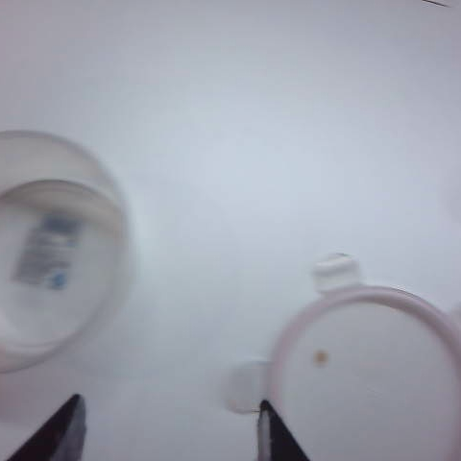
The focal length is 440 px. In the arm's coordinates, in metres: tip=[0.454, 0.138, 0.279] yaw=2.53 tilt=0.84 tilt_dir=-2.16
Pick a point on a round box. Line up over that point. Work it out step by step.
Round box: at (13, 249)
Spot straight below the gripper: (208, 370)
Error right in the image ≈ -0.155 m
Error up in the image ≈ 0.088 m
Image right, in the arm's axes = (cos(yaw), sin(yaw)) = (cos(2.53), sin(2.53)) = (-0.819, 0.574)
Image up, in the arm's axes = (-sin(yaw), cos(yaw)) = (-0.574, -0.819)
Move = error right * image right + error up * image up = -0.155 * (-0.819, 0.574) + 0.088 * (-0.574, -0.819) = (0.076, -0.161) m
New position = tip + move = (0.454, 0.138) + (0.076, -0.161) = (0.530, -0.023) m
Distance to move = sqrt(0.076^2 + (-0.161)^2) = 0.178 m
Lined up before moving (within 0.02 m)? 0.178 >= 0.02, so no
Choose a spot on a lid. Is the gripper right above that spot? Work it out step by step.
Lid: at (375, 379)
Spot straight below the gripper: (208, 370)
Error right in the image ≈ 0.122 m
Error up in the image ≈ -0.003 m
Image right, in the arm's axes = (cos(yaw), sin(yaw)) = (cos(2.53), sin(2.53)) = (-0.819, 0.574)
Image up, in the arm's axes = (-sin(yaw), cos(yaw)) = (-0.574, -0.819)
Move = error right * image right + error up * image up = 0.122 * (-0.819, 0.574) + (-0.003) * (-0.574, -0.819) = (-0.098, 0.072) m
New position = tip + move = (0.454, 0.138) + (-0.098, 0.072) = (0.356, 0.210) m
Distance to move = sqrt((-0.098)^2 + 0.072^2) = 0.122 m
Lined up (within 0.02 m)? 0.122 >= 0.02, so no
